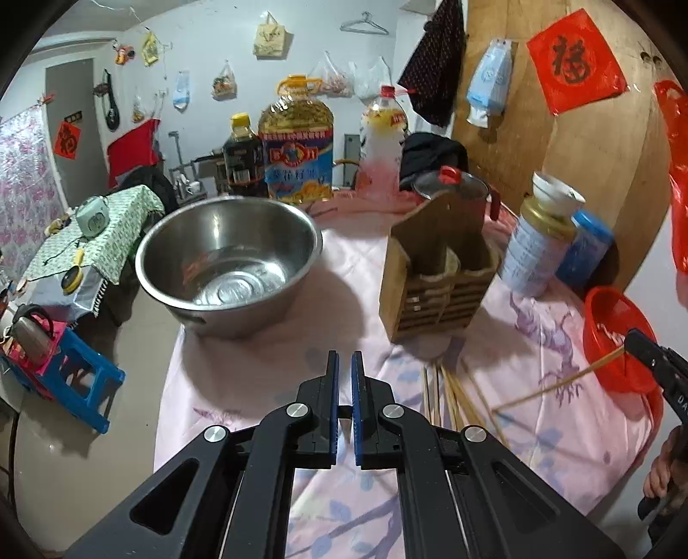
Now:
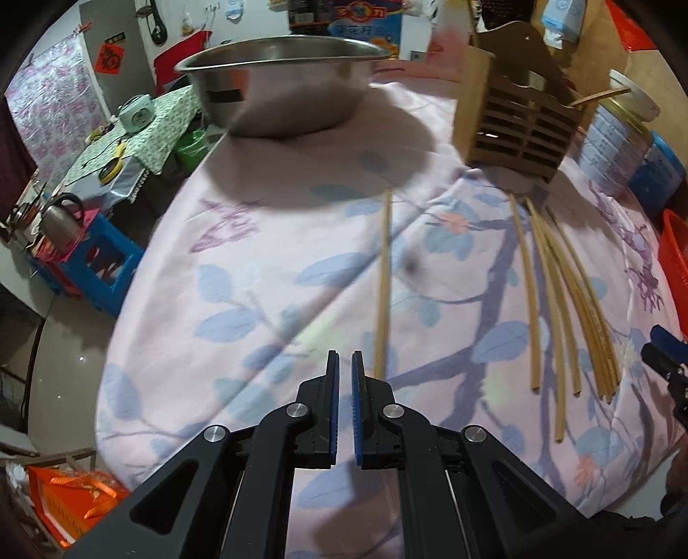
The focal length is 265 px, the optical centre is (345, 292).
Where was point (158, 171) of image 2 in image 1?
[116, 281]
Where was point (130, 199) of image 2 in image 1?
[93, 313]
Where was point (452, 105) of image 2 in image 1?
[381, 251]
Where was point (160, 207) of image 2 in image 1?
[120, 315]
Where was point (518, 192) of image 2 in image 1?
[435, 356]
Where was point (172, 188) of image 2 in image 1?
[130, 293]
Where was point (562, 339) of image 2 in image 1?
hidden
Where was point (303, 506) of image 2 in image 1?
out of view
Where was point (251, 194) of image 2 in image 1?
[229, 402]
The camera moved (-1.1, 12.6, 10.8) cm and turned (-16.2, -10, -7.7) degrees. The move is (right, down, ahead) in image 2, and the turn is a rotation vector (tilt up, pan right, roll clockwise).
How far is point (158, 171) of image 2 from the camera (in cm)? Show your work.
In image 1: (116, 281)
Lens distortion: too large to triangulate
Depth by eye ≈ 107.9 cm
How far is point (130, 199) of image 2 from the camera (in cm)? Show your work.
In image 1: (93, 313)
Lens distortion: too large to triangulate
Depth by eye ≈ 88.5 cm
